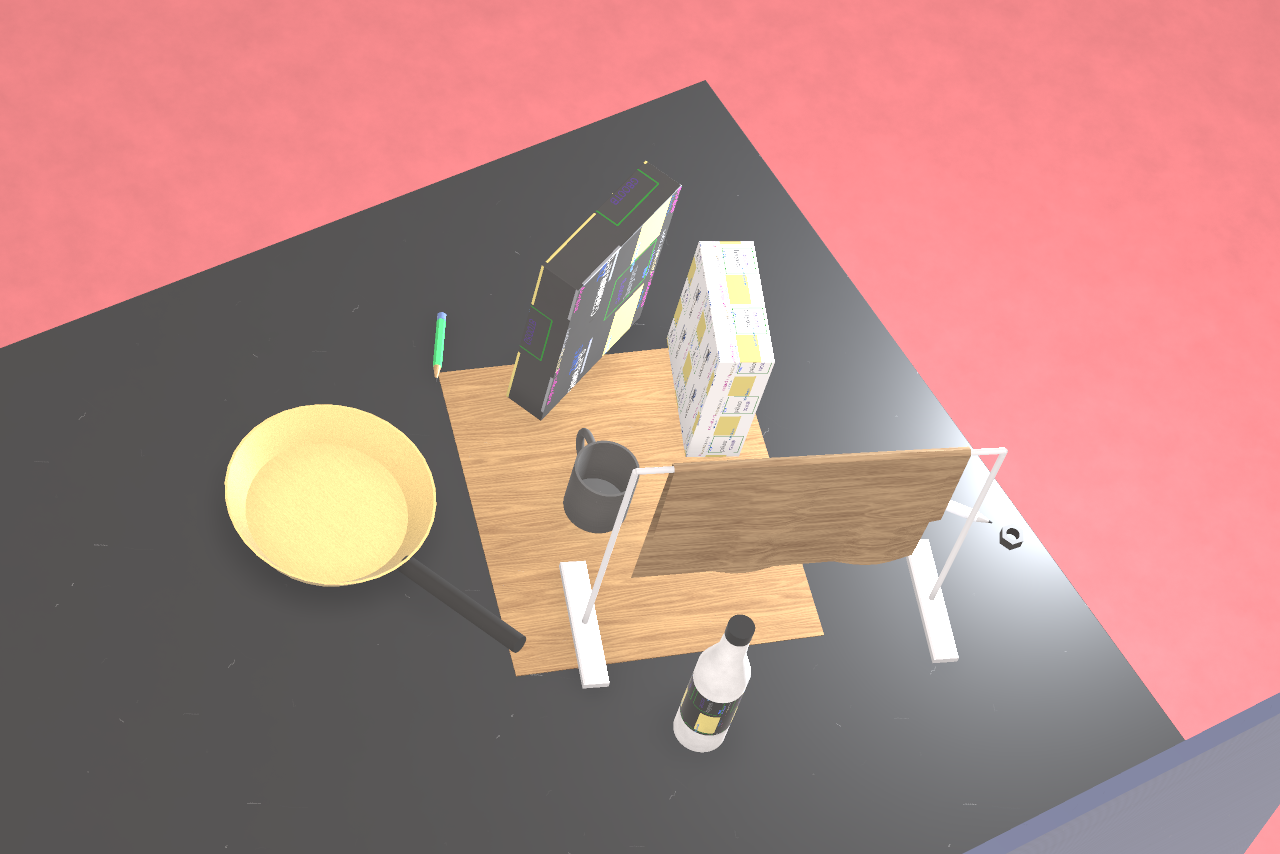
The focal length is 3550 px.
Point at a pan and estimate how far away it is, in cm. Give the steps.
Pixel: (341, 504)
Edges: (368, 580), (413, 443)
Size in pixels = sqrt((413 - 368)^2 + (580 - 443)^2) = 144 px
Physical size ≈ 17.2 cm
Depth = focal length * physical size / size in pixels = 3550 * 17.2 / 144 = 424.0 cm
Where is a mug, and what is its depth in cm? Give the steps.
Pixel: (598, 483)
Edges: (575, 525), (612, 442)
Size in pixels = sqrt((612 - 575)^2 + (525 - 442)^2) = 91 px
Physical size ≈ 10.5 cm
Depth = focal length * physical size / size in pixels = 3550 * 10.5 / 91 = 409.6 cm
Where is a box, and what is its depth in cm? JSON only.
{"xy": [720, 349], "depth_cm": 402.5}
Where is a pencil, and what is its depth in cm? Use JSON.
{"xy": [439, 343], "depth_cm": 419.5}
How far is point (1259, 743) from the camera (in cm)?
371.5
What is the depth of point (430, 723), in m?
3.93
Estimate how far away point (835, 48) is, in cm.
573.1
